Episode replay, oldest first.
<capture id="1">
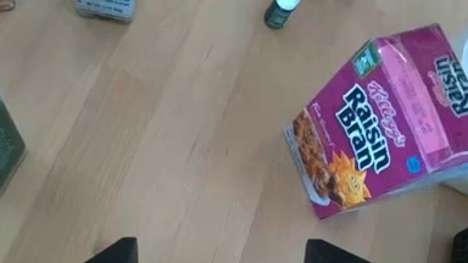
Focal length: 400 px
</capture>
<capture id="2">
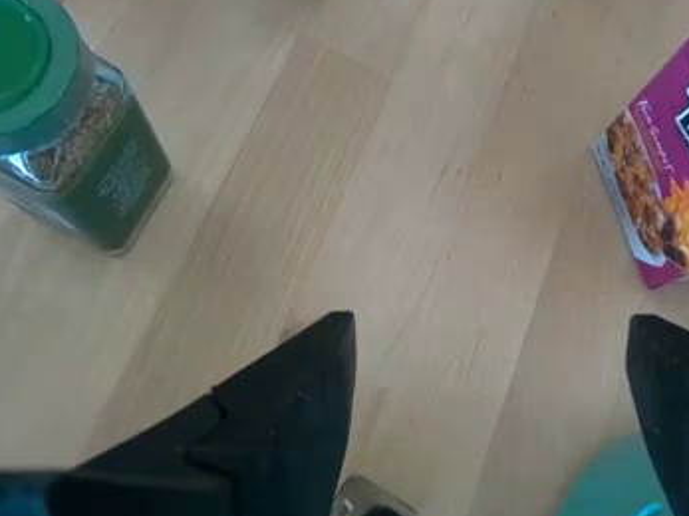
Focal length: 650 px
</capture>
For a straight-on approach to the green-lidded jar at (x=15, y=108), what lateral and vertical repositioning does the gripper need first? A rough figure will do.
left: 11 cm, then up: 3 cm
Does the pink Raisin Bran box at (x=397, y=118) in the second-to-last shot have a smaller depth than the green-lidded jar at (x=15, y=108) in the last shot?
no
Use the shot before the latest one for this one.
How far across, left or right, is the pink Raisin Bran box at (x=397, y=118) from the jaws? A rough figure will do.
right: 9 cm
